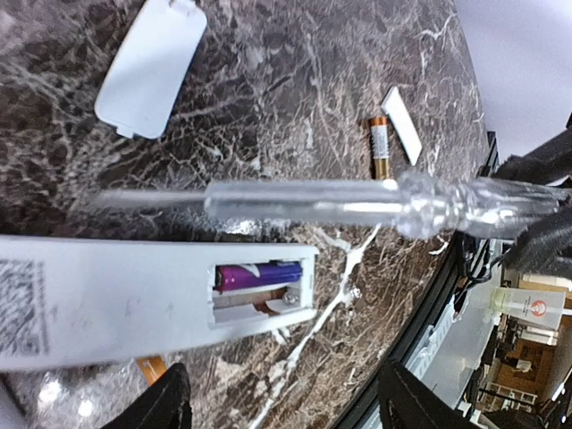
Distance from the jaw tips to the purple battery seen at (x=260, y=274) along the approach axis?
About 3.5cm, forward only.
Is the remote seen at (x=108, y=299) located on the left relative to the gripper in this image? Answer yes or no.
yes
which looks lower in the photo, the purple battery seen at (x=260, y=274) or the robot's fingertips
In the photo, the robot's fingertips appear lower than the purple battery seen at (x=260, y=274).
